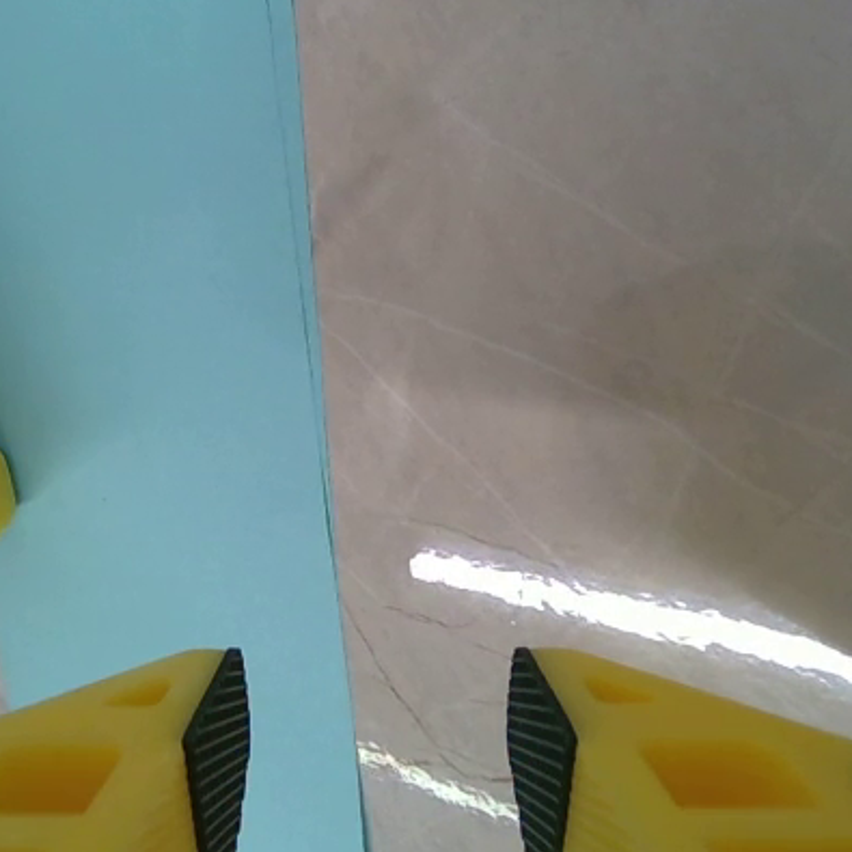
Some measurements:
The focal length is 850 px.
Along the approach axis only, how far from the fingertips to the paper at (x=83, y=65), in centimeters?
Around 7.8 cm to go.
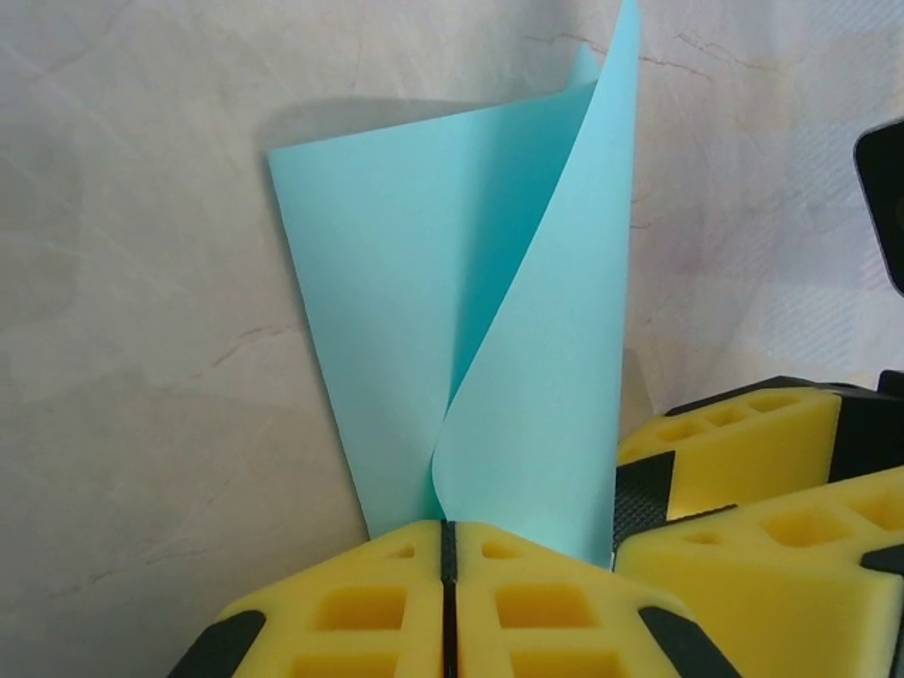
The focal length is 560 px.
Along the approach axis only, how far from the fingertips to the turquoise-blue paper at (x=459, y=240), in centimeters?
Around 1.7 cm to go.
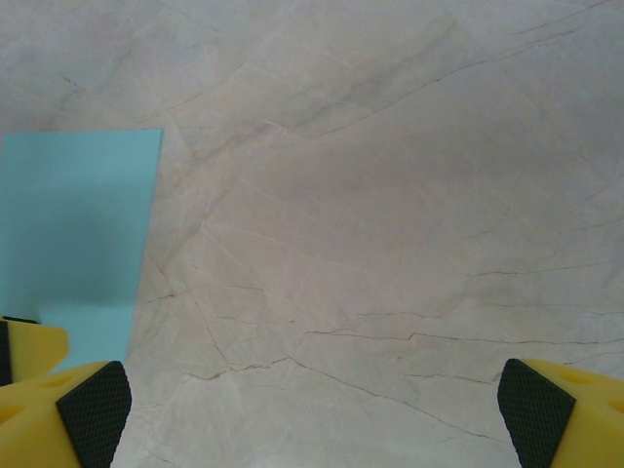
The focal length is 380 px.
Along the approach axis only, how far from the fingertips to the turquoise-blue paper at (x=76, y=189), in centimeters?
Around 19.3 cm to go.
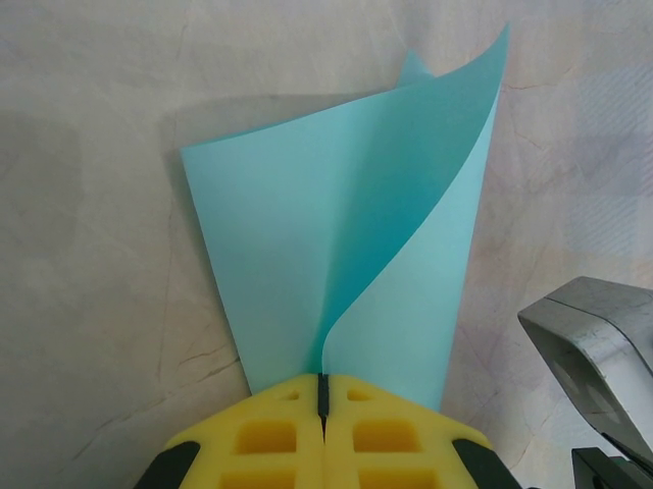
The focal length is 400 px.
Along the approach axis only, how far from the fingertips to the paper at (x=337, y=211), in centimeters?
Around 1.4 cm to go.
